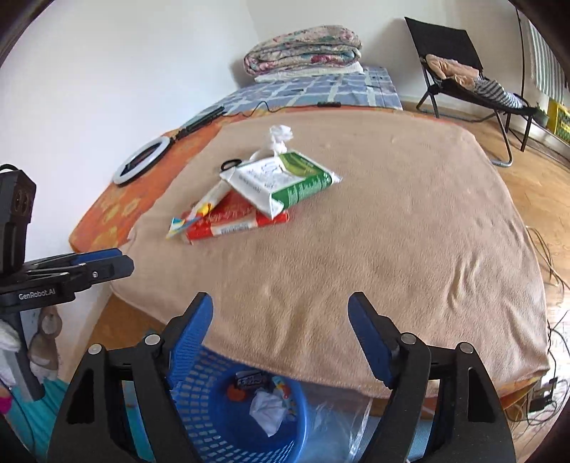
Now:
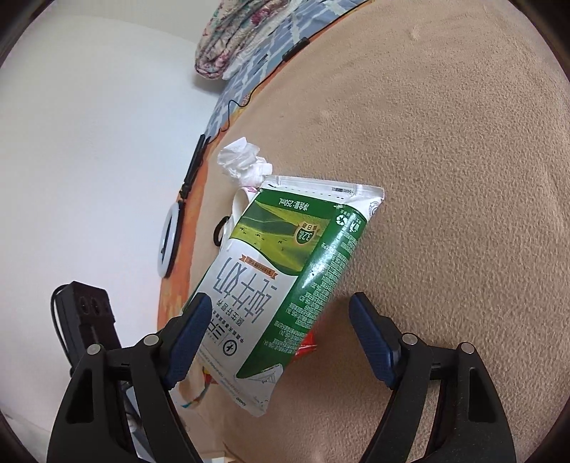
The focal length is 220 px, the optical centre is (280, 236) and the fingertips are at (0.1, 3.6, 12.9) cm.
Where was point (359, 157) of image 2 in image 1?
[335, 166]
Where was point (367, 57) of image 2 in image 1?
[365, 136]
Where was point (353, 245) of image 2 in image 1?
[324, 186]
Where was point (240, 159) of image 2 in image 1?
[282, 135]
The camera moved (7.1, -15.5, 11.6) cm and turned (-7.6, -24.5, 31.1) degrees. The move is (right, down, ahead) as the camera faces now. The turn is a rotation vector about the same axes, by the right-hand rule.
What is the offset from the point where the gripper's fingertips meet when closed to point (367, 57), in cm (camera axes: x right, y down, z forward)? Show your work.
Same point in image 1: (365, 136)
Lens distortion: too large to triangulate
Estimated depth ≈ 14.9 cm
Right of the camera ≈ 8.6 cm
Down from the camera ≈ -17.7 cm
From the fingertips = (right, down, depth) - fingertips = (8.6, -17.7, 14.9) - (0.1, 3.6, 12.9) = (8.5, -21.3, 2.0) cm
If I closed now, would that point be between the fingertips? no
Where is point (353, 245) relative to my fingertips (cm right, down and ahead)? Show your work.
Same point in image 1: (324, 186)
Lens distortion: small
Without the rotation = (324, 186) rotated by (7.6, 24.5, -31.1) degrees = (386, 96)
Disparity in y = 96 - 245 = -149 px
Pixels from centre = 96 - 236 = -140 px
Depth = (focal length × move down - pixels from centre × move ahead) / disparity = (220 × (-15.5) - (-140) × 11.6) / (-149) = (-3410 - (-1624)) / (-149) = -1786 / (-149) = 12.0 cm
Right of the camera = (x - centre x) × depth / focal length = (353 - 280) × 12.0 / 220 = 4.0 cm
Down from the camera = (y - centre y) × depth / focal length = (245 - 236) × 12.0 / 220 = 0.5 cm
From the fingertips = (right, down, depth) - fingertips = (4.0, 0.5, 12.0) - (0.1, 3.6, 12.9) = (3.9, -3.1, -0.9) cm
If I closed now, would that point be between the fingertips? no
